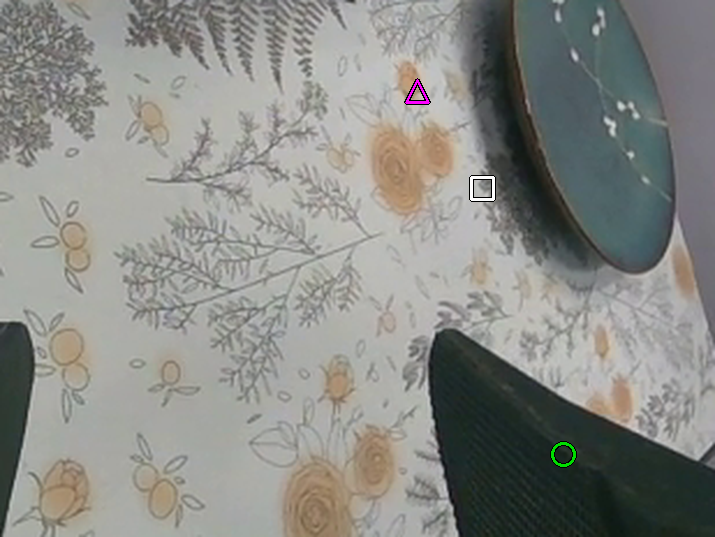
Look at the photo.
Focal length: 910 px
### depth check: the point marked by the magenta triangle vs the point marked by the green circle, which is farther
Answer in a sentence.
The point marked by the magenta triangle is deeper.

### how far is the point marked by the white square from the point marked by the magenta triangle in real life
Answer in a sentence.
My estimate is 2.7 inches.

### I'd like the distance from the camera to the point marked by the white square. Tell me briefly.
20.0 inches, roughly.

